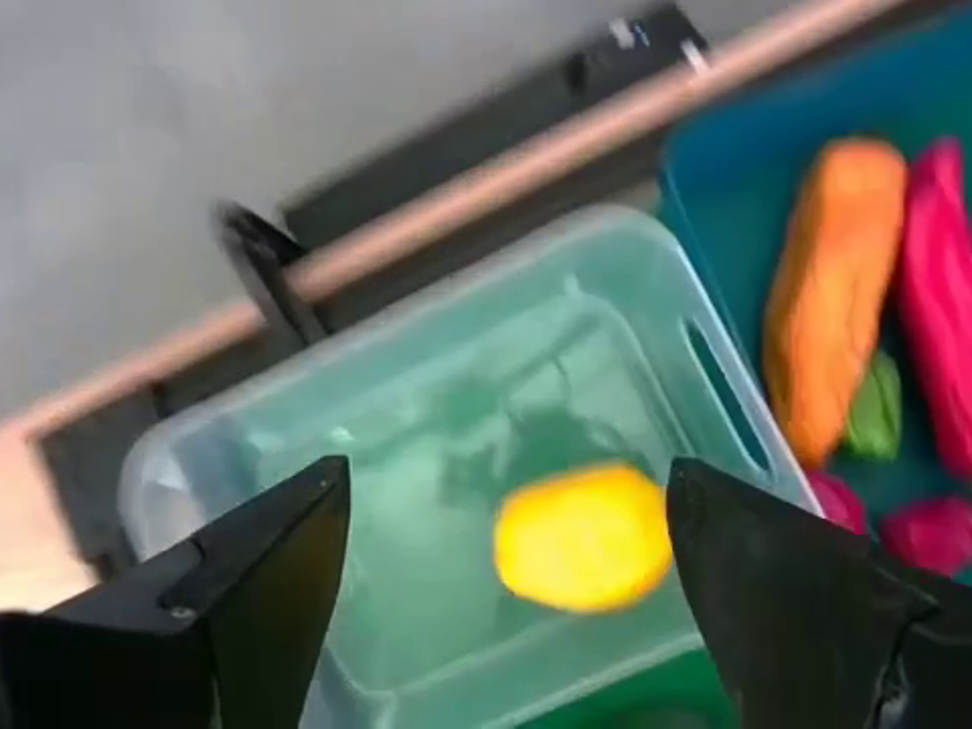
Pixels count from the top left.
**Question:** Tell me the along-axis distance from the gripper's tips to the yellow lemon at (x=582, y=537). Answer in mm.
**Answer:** 112 millimetres.

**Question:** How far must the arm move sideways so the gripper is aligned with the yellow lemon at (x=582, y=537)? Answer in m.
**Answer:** Right: 0.037 metres.

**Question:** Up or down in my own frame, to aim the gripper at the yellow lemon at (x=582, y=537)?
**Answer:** Down.

